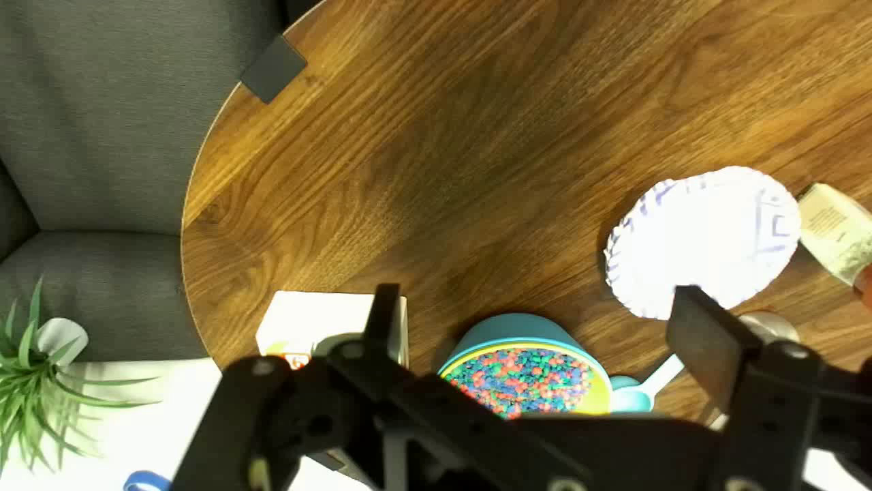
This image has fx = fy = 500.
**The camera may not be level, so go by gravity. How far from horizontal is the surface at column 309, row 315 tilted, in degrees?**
About 90°.

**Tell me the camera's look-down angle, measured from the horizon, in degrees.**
About 53°.

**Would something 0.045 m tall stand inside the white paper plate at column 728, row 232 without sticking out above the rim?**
No.

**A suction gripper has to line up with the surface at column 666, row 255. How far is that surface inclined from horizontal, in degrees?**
About 21°.

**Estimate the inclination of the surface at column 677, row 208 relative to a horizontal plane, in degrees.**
About 32°.

